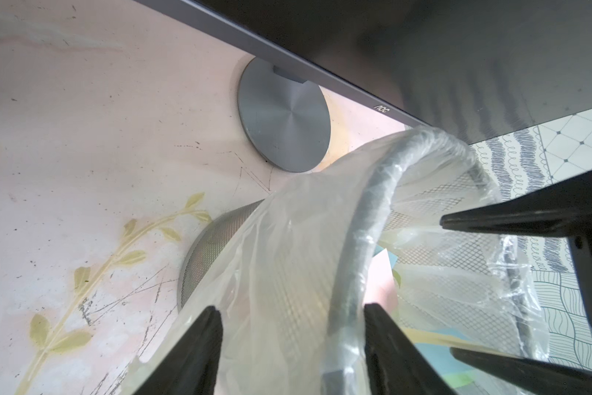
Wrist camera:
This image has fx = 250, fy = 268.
(1) How far away along the pointing direction is the black monitor from the gripper fingertips? Answer in a sentence.
Solution: The forward distance from the fingertips along the gripper's pointing direction to the black monitor is 16.8 centimeters.
(2) In the wrist-mounted camera's frame, is an up or a down shift needed to point at the black monitor? Answer in a sentence.
Solution: In the wrist camera image, pointing straight at the black monitor requires the gripper to move up.
(3) In order to align with the black monitor, should the arm translate left or right? Answer in a sentence.
Solution: From the hand's current position, the black monitor is to the right.
